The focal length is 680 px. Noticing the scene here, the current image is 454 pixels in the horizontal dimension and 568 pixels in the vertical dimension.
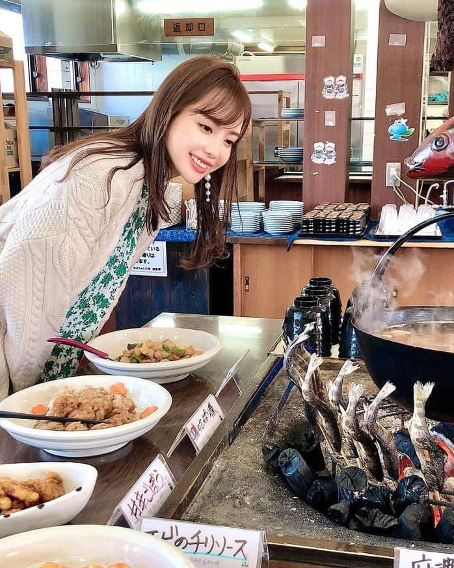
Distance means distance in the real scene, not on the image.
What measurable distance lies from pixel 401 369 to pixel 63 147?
117cm

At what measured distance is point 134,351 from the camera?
1796 millimetres

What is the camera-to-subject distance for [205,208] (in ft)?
7.02

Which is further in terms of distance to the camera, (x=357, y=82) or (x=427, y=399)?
(x=357, y=82)

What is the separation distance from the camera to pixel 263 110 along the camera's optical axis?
338 inches

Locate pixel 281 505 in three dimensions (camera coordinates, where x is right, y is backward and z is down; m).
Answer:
(0.10, -1.17, 0.39)

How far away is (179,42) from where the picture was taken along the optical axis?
8666 mm

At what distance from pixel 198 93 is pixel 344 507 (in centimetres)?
112

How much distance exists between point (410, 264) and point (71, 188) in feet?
10.4

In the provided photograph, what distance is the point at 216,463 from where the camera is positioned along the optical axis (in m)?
1.31

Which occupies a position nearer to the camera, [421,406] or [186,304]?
[421,406]

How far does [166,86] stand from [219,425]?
891mm

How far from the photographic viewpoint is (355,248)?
436 cm

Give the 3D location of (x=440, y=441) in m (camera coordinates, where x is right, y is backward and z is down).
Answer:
(0.43, -1.33, 0.32)

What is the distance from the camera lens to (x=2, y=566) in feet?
3.02

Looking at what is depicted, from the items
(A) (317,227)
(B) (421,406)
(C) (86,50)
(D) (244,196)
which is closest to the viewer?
(B) (421,406)

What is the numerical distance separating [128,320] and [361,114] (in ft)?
16.1

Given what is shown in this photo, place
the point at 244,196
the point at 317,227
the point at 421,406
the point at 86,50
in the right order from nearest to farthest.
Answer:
1. the point at 421,406
2. the point at 317,227
3. the point at 244,196
4. the point at 86,50

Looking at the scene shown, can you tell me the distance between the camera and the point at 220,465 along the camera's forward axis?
51.4 inches

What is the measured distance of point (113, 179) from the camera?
1708mm

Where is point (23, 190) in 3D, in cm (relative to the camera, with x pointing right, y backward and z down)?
(-55, -187, -25)

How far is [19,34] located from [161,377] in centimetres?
1002

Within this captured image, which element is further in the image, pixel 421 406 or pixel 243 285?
pixel 243 285
